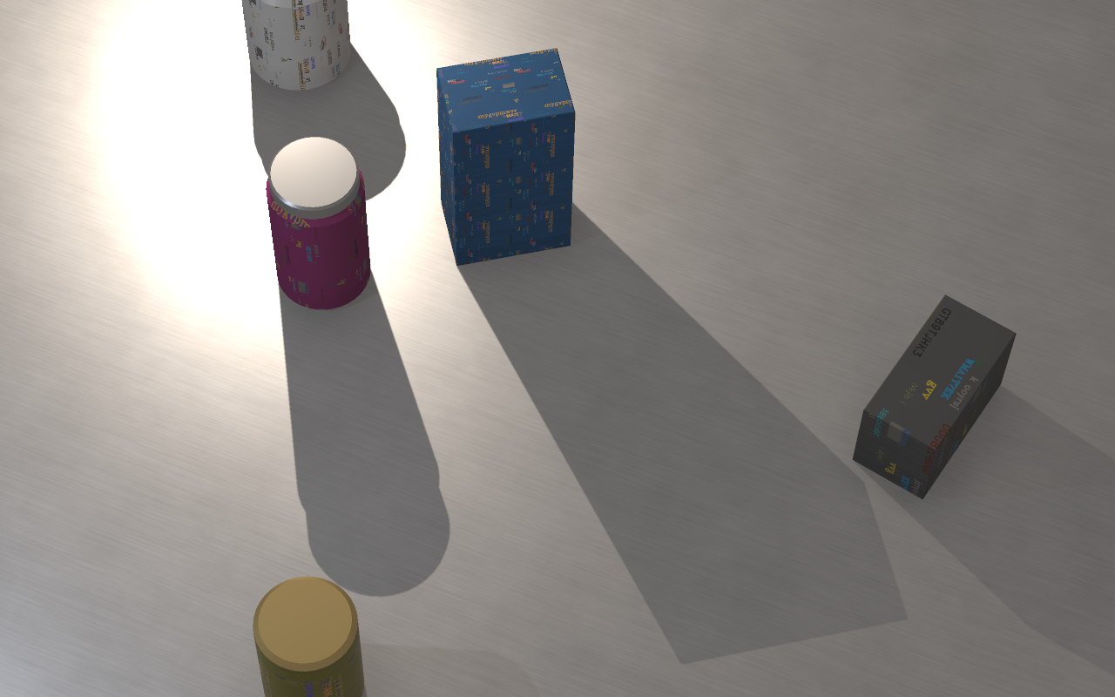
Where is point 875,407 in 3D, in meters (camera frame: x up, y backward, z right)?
(-0.044, -2.037, 0.240)

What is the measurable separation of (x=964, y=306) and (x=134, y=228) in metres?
0.675

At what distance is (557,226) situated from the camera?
2.175m

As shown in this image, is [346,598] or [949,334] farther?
[949,334]

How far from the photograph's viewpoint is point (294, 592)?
191.2 centimetres

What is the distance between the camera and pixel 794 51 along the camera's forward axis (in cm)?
231.3

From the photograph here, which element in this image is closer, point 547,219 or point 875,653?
point 875,653

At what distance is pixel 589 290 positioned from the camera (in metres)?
2.181

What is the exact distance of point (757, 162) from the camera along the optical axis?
2.251 m

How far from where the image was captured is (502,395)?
212.8cm

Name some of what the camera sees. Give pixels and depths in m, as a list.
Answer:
- box (506,155): 2.076 m

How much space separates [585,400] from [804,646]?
10.51 inches

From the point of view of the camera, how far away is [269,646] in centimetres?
189.0

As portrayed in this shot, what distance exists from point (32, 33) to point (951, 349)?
835 mm

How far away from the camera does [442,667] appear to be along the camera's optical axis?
78.89 inches

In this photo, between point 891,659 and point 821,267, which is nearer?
point 891,659

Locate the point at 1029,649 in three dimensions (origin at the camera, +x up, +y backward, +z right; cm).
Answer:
(-22.5, -202.0, 35.3)

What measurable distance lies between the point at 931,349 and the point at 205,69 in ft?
2.205
